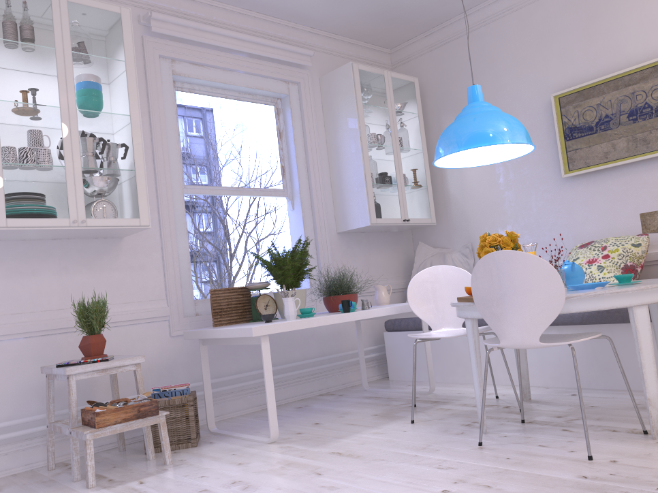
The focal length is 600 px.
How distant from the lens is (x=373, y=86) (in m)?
4.91

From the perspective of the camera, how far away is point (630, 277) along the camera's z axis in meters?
2.81

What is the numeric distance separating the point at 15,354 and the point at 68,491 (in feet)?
3.08

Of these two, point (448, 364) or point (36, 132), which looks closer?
point (36, 132)

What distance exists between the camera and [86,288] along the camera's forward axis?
3577mm

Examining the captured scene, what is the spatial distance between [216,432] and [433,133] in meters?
3.21

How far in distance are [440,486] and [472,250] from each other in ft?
10.3

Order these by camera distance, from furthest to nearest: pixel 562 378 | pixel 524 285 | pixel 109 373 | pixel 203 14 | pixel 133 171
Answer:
pixel 203 14 > pixel 562 378 > pixel 133 171 > pixel 109 373 > pixel 524 285

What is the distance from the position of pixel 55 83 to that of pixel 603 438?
3.18 meters

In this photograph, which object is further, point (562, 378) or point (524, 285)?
point (562, 378)

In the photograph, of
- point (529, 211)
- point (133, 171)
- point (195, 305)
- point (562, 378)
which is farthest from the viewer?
point (529, 211)

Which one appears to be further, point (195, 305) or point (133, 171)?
point (195, 305)

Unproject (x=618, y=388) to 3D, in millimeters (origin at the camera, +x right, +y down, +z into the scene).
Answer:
(1689, 828, 3495)

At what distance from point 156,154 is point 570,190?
2.96 metres

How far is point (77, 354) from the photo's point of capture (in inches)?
138

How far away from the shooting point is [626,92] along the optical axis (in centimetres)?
407

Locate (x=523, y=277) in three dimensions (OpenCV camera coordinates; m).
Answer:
(0.80, 0.13, 2.46)

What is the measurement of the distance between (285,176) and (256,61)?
35.5 inches

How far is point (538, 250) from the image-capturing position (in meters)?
4.65

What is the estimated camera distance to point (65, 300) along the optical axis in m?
3.49

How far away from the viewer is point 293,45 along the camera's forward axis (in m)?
4.77

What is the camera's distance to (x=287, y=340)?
14.7 feet

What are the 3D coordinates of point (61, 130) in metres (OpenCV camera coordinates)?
(-1.41, -0.61, 3.21)
